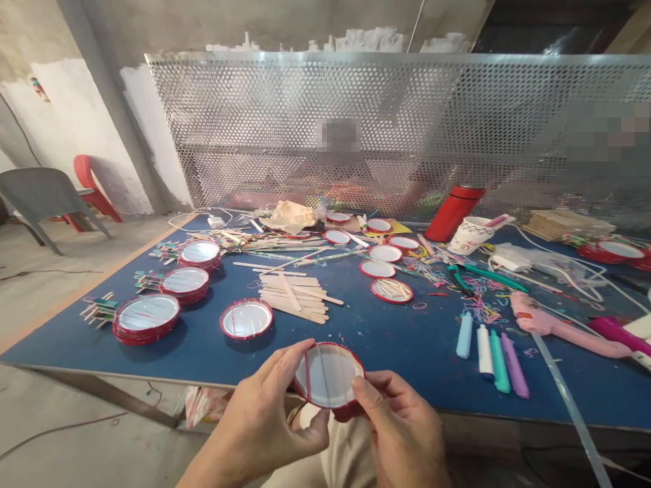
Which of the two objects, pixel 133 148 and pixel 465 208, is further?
pixel 133 148

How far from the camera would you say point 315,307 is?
35.6 cm

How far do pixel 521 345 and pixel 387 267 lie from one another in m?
0.231

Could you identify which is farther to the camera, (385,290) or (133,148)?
(133,148)

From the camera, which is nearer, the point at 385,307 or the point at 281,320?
the point at 281,320

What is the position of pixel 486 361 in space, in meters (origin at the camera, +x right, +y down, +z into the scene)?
(0.202, 0.201, 0.318)

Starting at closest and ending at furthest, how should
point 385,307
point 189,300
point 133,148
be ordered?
point 189,300 < point 385,307 < point 133,148

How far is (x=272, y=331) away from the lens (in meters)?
0.308

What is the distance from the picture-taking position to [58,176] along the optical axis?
1.186 m

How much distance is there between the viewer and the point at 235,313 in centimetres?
29.5

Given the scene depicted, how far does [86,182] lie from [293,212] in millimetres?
2581

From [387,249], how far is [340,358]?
35.7 centimetres

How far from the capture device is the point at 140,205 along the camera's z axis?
2139mm

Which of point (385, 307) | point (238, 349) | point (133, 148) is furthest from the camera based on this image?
point (133, 148)

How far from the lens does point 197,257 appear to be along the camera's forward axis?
365 mm

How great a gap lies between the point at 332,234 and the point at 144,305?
44.7 centimetres

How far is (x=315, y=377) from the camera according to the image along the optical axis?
227 millimetres

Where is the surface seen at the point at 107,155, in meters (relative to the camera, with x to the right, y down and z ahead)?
(-1.981, -1.070, 1.634)

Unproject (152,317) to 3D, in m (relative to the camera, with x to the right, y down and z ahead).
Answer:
(-0.227, 0.130, 0.251)

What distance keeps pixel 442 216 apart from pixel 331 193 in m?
0.331

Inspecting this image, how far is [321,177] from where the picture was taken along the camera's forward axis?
1.219 m

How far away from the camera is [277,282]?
1.305ft

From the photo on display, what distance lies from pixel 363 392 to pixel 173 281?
12.68 inches
